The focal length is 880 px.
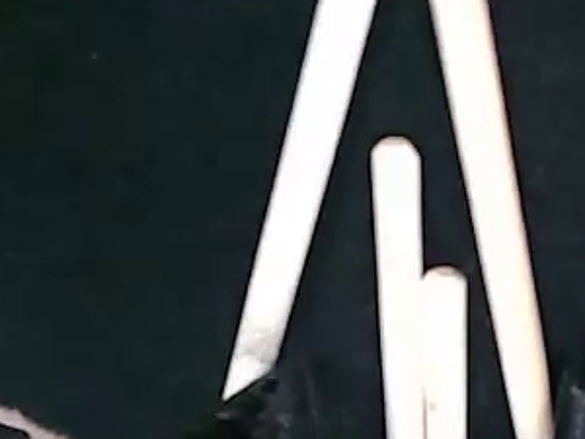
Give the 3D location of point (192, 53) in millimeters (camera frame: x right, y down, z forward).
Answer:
(-12, -19, 108)

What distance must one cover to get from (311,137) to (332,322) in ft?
0.09

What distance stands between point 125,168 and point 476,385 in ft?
0.19

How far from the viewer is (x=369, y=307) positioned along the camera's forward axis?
122 mm

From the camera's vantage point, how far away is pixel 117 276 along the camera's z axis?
12.5 centimetres

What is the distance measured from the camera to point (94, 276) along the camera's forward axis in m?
0.12

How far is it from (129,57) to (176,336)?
0.132ft

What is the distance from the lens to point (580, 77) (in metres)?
0.10

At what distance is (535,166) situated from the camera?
0.11 m

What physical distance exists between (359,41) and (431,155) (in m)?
0.02

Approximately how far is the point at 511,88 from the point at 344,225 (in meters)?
0.03

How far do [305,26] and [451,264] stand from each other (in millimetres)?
36

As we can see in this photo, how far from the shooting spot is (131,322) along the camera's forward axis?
0.13 metres

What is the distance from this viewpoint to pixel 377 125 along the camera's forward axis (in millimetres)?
110

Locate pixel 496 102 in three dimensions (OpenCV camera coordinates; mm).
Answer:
(24, -14, 104)

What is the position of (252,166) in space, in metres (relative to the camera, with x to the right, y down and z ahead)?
(-0.005, -0.007, 0.113)

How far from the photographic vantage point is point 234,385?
0.13 m

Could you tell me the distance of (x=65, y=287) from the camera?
12.7 centimetres
